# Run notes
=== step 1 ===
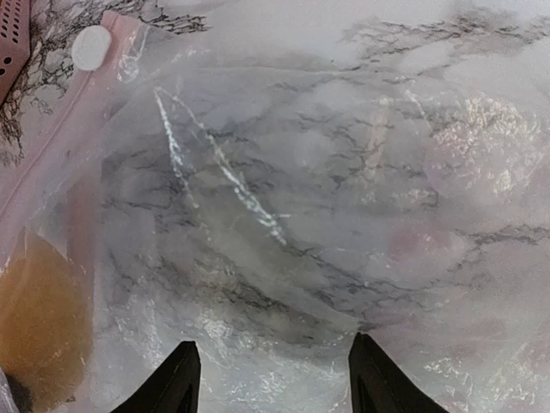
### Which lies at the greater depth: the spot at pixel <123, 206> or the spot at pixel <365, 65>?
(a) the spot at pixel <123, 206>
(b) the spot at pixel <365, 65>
a

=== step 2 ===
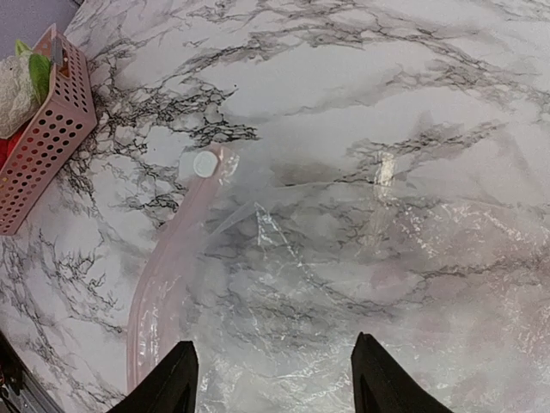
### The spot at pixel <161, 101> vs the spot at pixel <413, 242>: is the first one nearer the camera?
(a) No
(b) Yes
a

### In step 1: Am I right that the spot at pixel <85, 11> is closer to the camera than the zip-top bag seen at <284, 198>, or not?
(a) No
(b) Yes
a

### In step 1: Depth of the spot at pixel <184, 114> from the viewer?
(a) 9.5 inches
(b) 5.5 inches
b

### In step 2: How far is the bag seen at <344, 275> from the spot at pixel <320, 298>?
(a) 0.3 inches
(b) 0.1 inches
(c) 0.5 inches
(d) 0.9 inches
d

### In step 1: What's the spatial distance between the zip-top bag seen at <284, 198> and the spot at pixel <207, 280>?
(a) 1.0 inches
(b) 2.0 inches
b

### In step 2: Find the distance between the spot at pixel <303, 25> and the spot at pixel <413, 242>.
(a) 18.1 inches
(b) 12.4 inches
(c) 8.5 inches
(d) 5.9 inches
c

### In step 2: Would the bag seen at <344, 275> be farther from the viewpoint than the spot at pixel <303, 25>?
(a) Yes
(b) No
b

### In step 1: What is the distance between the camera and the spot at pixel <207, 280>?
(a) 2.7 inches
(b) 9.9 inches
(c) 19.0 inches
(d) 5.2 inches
d

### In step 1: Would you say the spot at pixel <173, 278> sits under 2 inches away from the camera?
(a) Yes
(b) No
b

